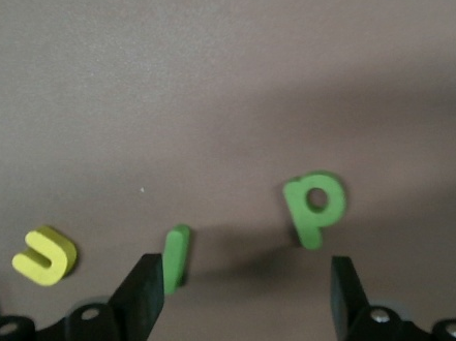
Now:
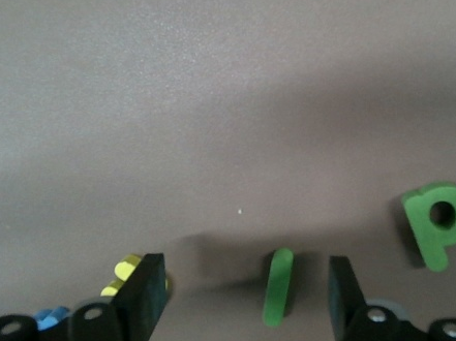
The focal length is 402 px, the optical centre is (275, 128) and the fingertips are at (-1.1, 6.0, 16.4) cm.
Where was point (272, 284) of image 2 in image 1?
[167, 256]
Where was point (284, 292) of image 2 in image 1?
[180, 265]
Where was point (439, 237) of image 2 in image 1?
[314, 219]
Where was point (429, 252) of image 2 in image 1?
[305, 232]
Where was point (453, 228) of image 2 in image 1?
[326, 212]
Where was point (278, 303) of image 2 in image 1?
[174, 274]
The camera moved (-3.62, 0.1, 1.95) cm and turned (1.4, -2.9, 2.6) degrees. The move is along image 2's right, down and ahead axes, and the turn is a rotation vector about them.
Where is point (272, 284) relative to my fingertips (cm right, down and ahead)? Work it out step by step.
Match in image 1: (167, 256)
Lens distortion: small
With the camera's turn undone = (167, 256) rotated by (-1.4, 2.9, -2.6) degrees = (194, 270)
Shift in x = 194 - 272 = -78 px
Pixels from centre = 194 - 275 = -81 px
Depth = (focal length · move right - pixels from centre · move ahead) / shift = (402 · (-3.62) - (-81) · 1.95) / (-78) = (-1455.24 - (-157.95)) / (-78) = -1297.29 / (-78) = 16.6 cm
Right of the camera = (x - centre x) · depth / focal length = (272 - 275) · 16.6 / 402 = -0.1 cm
Down from the camera = (y - centre y) · depth / focal length = (284 - 128) · 16.6 / 402 = 6.4 cm
From the fingertips = (right, down, depth) - fingertips = (-0.1, 6.4, 16.6) - (-1.1, 6.0, 16.4) = (1.0, 0.4, 0.2) cm
Would closing now pinch that exact spot? yes
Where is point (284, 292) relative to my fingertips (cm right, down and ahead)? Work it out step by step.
Match in image 1: (180, 265)
Lens distortion: small
With the camera's turn undone = (180, 265) rotated by (-1.4, 2.9, -2.6) degrees = (207, 278)
Shift in x = 207 - 284 = -77 px
Pixels from centre = 207 - 275 = -68 px
Depth = (focal length · move right - pixels from centre · move ahead) / shift = (402 · (-3.62) - (-68) · 1.95) / (-77) = (-1455.24 - (-132.6)) / (-77) = -1322.64 / (-77) = 17.2 cm
Right of the camera = (x - centre x) · depth / focal length = (284 - 275) · 17.2 / 402 = 0.4 cm
Down from the camera = (y - centre y) · depth / focal length = (292 - 128) · 17.2 / 402 = 7.0 cm
From the fingertips = (right, down, depth) - fingertips = (0.4, 7.0, 17.2) - (-1.1, 6.0, 16.4) = (1.5, 1.0, 0.8) cm
Would closing now pinch that exact spot? maybe
